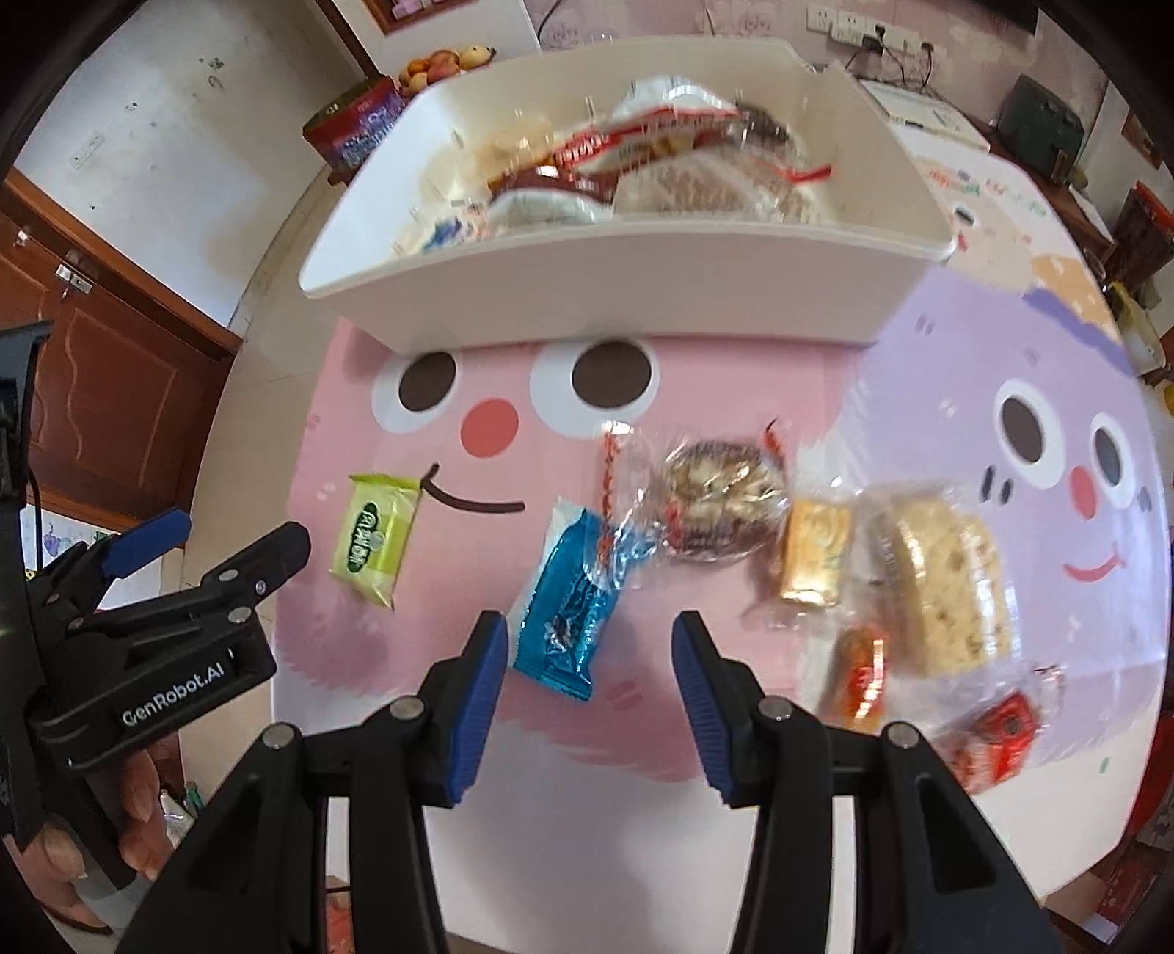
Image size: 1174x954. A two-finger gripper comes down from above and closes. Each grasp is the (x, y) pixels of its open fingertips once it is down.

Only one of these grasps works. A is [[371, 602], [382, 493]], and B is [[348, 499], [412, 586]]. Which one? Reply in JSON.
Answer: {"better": "B", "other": "finger_hits_object"}

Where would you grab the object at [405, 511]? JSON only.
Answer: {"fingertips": [[329, 534], [437, 547]]}

